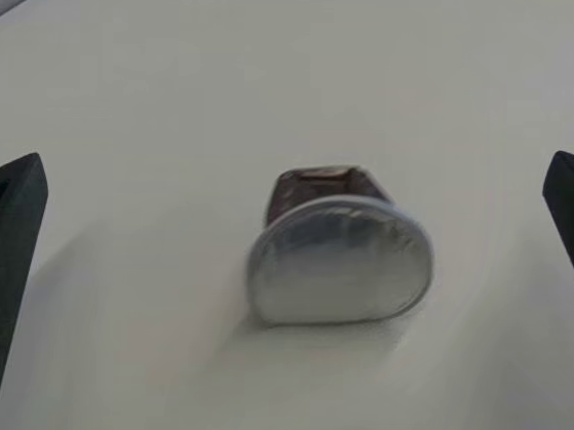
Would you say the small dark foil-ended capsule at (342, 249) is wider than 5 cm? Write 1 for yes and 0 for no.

0

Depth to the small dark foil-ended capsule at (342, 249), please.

12 cm

